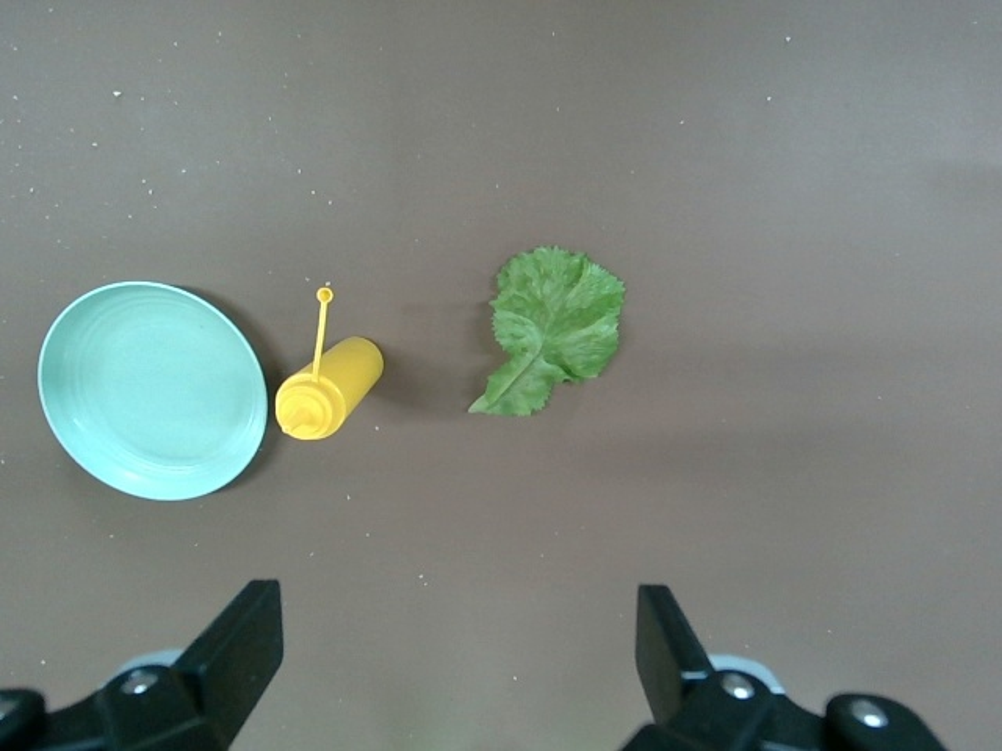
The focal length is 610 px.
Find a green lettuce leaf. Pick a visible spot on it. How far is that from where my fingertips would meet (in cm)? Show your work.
Where the fingertips would meet: at (465, 598), depth ≈ 16.4 cm
Green lettuce leaf: at (558, 304), depth ≈ 52.3 cm
Forward = object depth - fingertip depth = 52.3 - 16.4 = 35.9 cm
Right of the fingertips ≈ 5.6 cm
Down from the fingertips ≈ -12.3 cm
Straight-line distance = sqrt(forward^2 + right^2 + down^2) = sqrt(35.9^2 + 5.6^2 + (-12.3)^2) = 38.4 cm
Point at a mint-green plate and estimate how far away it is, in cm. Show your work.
Pixel: (151, 384)
Edge pixels: (68, 307), (236, 475)
Span in the image = sqrt((236 - 68)^2 + (475 - 307)^2) = 238 px
True span ≈ 19.8 cm
Depth = focal length * true span / span in the image = 610 * 19.8 / 238 = 50.7 cm
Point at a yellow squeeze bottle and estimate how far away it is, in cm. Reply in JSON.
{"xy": [315, 399], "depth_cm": 39.7}
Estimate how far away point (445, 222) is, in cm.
51.6
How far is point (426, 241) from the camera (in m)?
0.52
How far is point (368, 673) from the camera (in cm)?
62.4
